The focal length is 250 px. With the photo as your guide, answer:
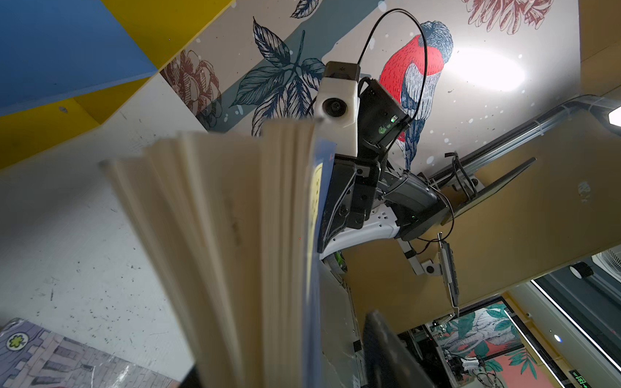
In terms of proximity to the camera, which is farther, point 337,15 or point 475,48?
point 475,48

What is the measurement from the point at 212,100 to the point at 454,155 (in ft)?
2.232

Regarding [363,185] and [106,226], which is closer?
[363,185]

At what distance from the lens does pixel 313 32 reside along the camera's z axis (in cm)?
60.8

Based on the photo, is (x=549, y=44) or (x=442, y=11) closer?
(x=442, y=11)

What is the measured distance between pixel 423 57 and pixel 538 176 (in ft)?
2.133

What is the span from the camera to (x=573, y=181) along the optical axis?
36.14 inches

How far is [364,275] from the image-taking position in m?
1.123

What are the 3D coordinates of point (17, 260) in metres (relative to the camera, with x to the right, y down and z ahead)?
(-0.287, 0.061, 0.235)

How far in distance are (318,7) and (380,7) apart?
0.491 ft

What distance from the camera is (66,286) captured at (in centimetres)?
26.0

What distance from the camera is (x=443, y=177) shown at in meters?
0.807

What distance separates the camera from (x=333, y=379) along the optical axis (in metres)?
0.637

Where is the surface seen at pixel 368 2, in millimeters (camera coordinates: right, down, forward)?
(138, -431, 577)

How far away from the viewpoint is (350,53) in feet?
2.075

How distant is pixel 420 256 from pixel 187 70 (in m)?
0.917

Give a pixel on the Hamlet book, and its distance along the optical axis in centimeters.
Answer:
[47,369], 21.6 centimeters

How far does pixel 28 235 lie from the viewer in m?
0.249
